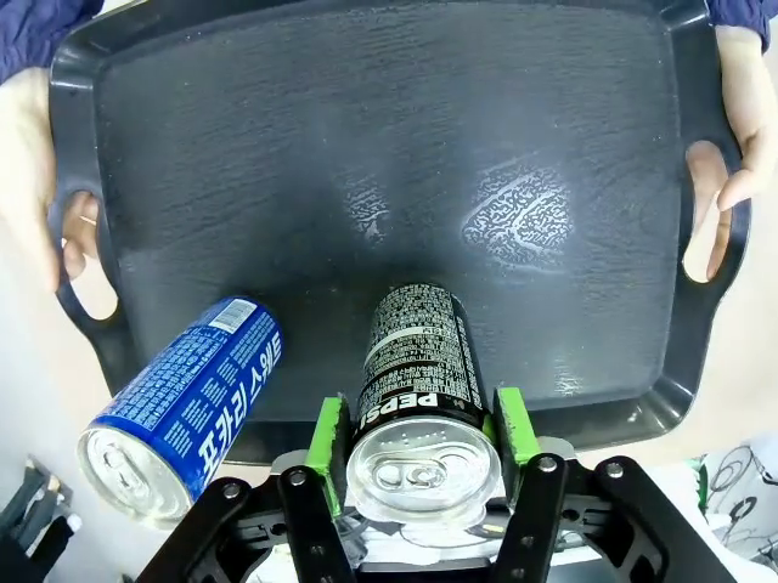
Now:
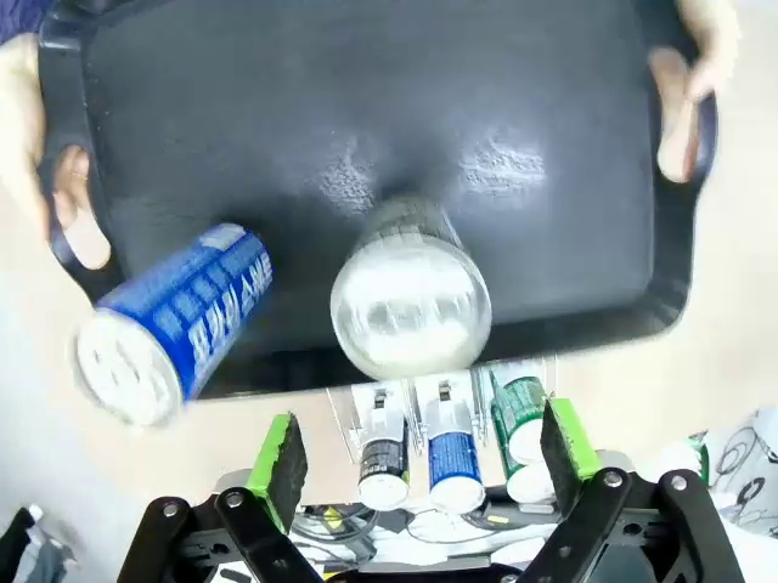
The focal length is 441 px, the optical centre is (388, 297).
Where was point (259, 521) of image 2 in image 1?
on the gripper
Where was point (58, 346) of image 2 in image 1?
[56, 331]
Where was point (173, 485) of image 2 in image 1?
hidden
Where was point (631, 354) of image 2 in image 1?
hidden
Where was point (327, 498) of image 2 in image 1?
hidden
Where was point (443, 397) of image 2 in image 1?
hidden
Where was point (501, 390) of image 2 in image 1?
hidden
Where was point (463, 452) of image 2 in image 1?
hidden
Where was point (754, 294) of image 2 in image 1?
[768, 321]
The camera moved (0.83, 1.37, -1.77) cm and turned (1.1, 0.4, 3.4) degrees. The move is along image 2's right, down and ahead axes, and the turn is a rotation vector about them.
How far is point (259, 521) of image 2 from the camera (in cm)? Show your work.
Same point in image 1: it moves with the camera, so can't triangulate
Depth: about 9.1 cm
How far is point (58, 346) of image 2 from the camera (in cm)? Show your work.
Same point in image 1: (56, 331)
Lens distortion: too large to triangulate
Depth: about 51.7 cm
